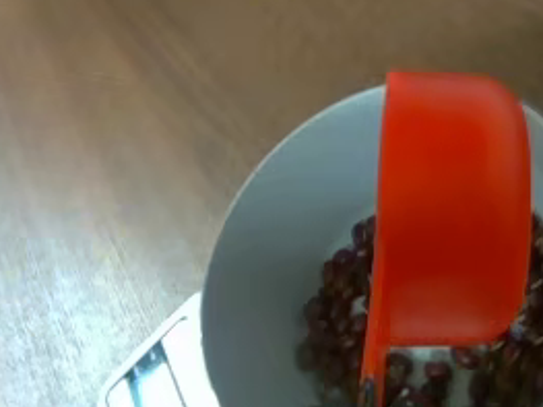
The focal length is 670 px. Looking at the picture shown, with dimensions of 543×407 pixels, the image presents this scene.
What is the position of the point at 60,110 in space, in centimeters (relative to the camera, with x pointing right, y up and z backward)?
(-13.5, 6.1, -46.5)

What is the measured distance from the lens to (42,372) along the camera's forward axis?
36.4 centimetres

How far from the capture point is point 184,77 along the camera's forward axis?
0.412 meters

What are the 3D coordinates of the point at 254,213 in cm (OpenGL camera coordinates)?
(-0.4, -0.3, -22.4)

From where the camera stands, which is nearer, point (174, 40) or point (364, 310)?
point (364, 310)

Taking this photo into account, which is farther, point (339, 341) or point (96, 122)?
point (96, 122)

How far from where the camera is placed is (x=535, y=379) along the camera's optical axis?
0.606ft

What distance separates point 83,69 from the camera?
1.553 ft

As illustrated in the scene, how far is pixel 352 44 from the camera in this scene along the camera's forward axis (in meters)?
0.349

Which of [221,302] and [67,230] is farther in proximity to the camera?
[67,230]

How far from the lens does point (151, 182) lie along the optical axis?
385 millimetres

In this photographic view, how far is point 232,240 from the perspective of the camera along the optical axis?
220 mm

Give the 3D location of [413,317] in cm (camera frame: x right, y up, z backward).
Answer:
(2.5, -2.0, -11.4)

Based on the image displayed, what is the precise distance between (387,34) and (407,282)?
0.251 metres

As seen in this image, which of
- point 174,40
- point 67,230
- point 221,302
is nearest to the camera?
point 221,302

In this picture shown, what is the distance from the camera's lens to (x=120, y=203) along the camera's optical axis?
0.391 meters

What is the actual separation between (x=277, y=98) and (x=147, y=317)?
0.129m

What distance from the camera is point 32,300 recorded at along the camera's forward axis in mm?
393

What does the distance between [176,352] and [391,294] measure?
0.196 m

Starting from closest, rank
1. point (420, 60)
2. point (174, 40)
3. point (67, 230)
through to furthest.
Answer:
point (420, 60) → point (67, 230) → point (174, 40)

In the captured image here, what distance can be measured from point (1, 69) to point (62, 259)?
207mm

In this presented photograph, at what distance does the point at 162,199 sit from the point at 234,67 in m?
0.086

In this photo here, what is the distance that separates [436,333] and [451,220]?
0.021 meters
